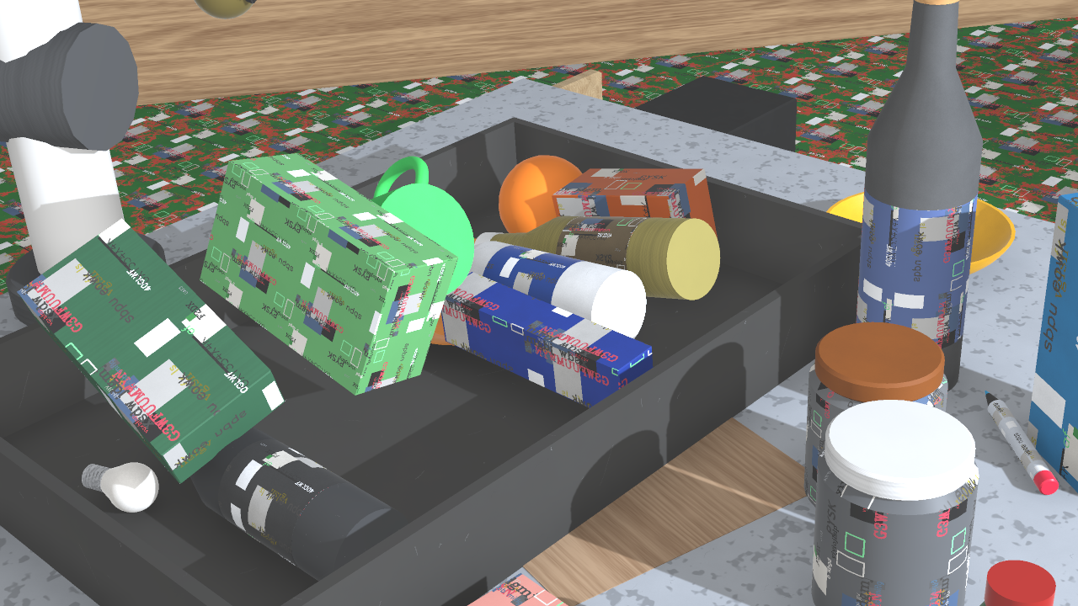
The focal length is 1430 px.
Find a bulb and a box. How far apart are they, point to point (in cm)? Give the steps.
Bulb: at (124, 485), depth ≈ 93.4 cm
Box: at (152, 348), depth ≈ 91.3 cm
Offset across the image ≈ 9.3 cm
Depth offset = 93.4 - 91.3 = 2.1 cm
Distance = √(offset across the image² + depth offset²) = √(9.3² + 2.1²) = 9.5 cm
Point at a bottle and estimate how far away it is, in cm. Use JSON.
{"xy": [632, 248], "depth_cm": 105.3}
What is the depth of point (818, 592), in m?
0.824
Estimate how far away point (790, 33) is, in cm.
435.5
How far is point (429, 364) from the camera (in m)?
1.102
